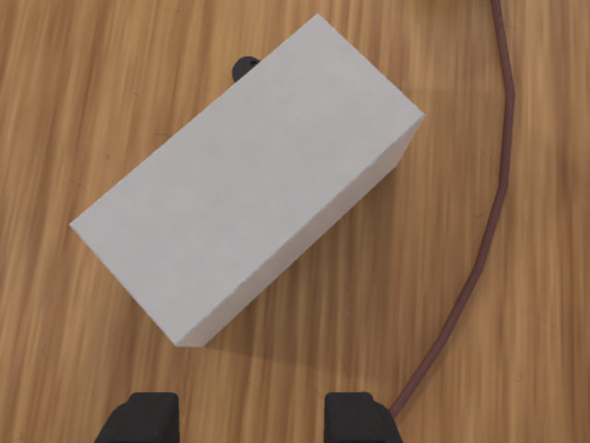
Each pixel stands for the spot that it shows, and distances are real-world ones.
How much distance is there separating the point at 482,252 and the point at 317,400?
0.115m

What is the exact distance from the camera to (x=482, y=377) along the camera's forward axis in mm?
289

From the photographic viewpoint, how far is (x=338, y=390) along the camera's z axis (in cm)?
28.7

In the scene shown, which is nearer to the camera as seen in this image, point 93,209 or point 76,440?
point 93,209

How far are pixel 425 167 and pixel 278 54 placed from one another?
0.111 meters

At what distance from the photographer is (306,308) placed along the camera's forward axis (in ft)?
0.972

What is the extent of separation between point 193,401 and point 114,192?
4.58 inches

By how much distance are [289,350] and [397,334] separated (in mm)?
57

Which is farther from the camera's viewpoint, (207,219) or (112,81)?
(112,81)

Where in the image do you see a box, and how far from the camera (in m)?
[250,183], 0.237 m

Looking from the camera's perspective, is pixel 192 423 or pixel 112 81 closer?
pixel 192 423

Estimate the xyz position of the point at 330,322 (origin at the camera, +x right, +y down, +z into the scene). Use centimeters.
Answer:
(1.8, 5.2, 29.5)

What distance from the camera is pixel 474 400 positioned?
0.287 meters

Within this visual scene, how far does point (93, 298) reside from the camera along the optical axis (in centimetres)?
29.6

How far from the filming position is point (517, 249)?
0.304 meters

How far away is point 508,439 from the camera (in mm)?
283

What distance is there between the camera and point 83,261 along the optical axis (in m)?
0.301

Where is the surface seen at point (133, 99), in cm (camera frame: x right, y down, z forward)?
(-9.1, -6.9, 32.1)
